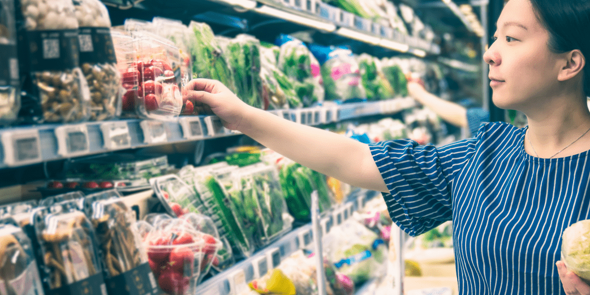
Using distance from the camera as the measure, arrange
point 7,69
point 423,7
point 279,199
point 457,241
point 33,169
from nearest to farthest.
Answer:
1. point 7,69
2. point 457,241
3. point 33,169
4. point 279,199
5. point 423,7

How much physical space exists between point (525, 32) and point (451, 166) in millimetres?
422

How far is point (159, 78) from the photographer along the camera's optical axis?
1463mm

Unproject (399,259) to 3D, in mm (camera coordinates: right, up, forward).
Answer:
(410, -438, 2228)

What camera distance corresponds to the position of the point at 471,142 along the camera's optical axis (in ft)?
5.21

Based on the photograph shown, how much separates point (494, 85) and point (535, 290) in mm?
499

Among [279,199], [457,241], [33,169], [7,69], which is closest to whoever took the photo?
[7,69]

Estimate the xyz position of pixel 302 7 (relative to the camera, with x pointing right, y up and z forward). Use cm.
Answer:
(3, 60, 247)

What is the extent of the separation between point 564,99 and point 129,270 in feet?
3.63

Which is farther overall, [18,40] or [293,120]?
[293,120]

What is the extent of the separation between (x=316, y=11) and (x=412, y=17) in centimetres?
294

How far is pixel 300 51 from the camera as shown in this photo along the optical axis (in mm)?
2751

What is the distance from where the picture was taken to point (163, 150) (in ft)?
8.20

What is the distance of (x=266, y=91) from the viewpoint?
7.38 ft

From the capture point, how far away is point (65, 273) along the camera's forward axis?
3.80ft

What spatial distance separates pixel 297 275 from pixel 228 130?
95 cm

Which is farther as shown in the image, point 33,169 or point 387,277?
point 387,277

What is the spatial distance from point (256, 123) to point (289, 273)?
106cm

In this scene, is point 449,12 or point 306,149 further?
point 449,12

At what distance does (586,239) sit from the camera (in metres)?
1.12

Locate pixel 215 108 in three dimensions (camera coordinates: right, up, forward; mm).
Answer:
(-215, 107, 1590)

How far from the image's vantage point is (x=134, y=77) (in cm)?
141

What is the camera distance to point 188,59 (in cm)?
170
